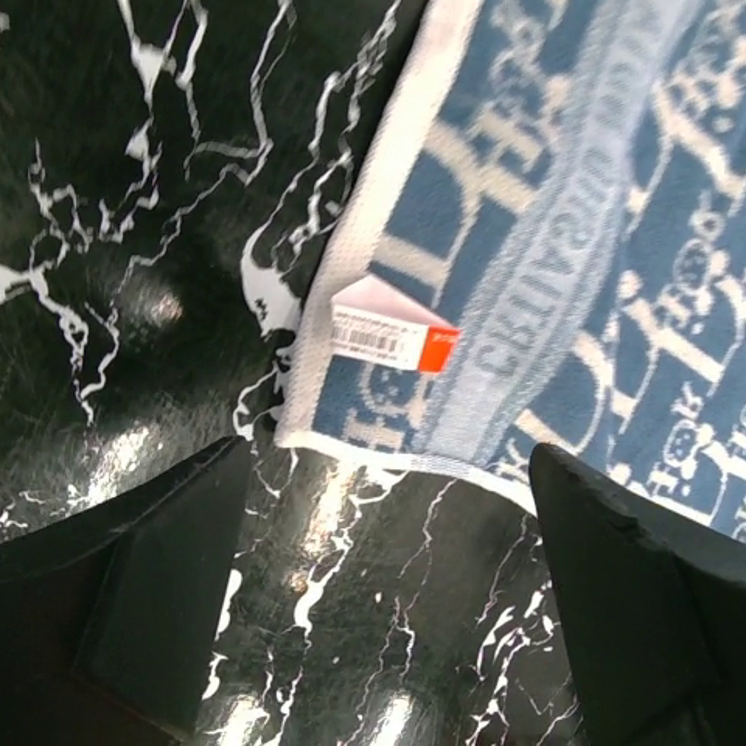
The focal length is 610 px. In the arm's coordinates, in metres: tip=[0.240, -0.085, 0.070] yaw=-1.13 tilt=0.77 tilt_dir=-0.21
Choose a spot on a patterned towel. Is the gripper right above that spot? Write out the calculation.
Patterned towel: pixel (620, 187)
Going straight down, the gripper lands at: (304, 397)
Error right in the image ~ 0.136 m
Error up in the image ~ 0.068 m
Image right, in the arm's axes = (cos(yaw), sin(yaw)) = (cos(-1.13), sin(-1.13)) = (0.427, -0.904)
Image up, in the arm's axes = (-sin(yaw), cos(yaw)) = (0.904, 0.427)
Move = error right * image right + error up * image up = 0.136 * (0.427, -0.904) + 0.068 * (0.904, 0.427) = (0.120, -0.094) m
Target = tip + move = (0.240, -0.085) + (0.120, -0.094) = (0.360, -0.179) m
Distance to move = sqrt(0.120**2 + (-0.094)**2) = 0.152 m
Lined up (within 0.02 m)? 0.152 >= 0.02, so no
